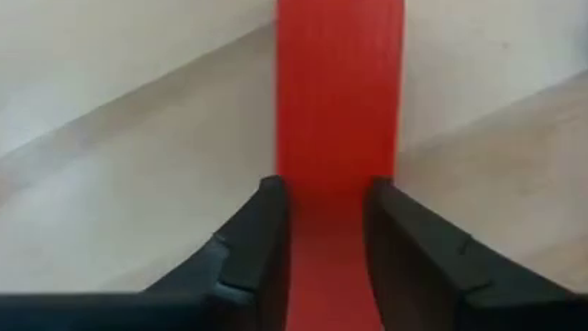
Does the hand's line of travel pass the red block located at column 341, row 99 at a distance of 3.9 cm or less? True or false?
True.
